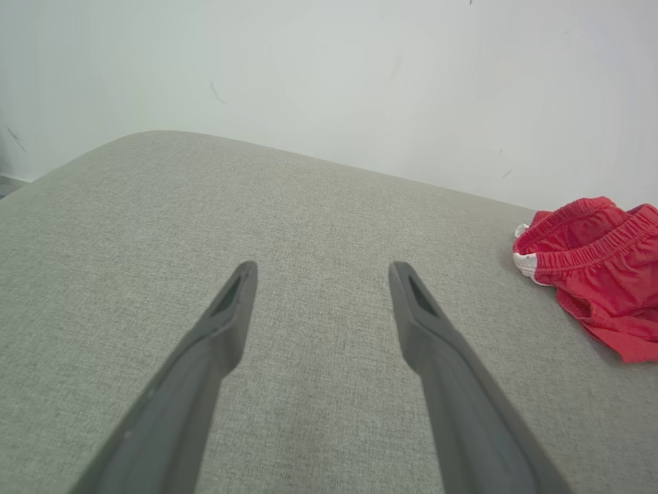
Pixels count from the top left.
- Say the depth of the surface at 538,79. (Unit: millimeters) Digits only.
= 538
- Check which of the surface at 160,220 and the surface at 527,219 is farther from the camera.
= surface at 527,219
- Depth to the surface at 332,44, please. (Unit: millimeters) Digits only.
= 534
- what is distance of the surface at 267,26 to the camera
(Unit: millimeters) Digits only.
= 526
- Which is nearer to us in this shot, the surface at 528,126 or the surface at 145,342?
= surface at 145,342
